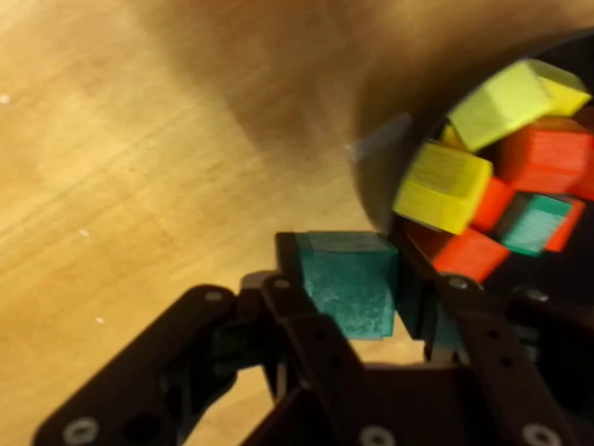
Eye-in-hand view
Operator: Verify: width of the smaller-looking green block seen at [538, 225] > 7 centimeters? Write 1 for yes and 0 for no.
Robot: 0
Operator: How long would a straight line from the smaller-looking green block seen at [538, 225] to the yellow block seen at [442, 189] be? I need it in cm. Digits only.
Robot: 6.6
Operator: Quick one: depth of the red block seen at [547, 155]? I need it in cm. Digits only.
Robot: 22.1
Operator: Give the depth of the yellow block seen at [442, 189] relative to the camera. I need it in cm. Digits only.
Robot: 22.3
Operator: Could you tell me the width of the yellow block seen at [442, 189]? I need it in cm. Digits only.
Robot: 3.8
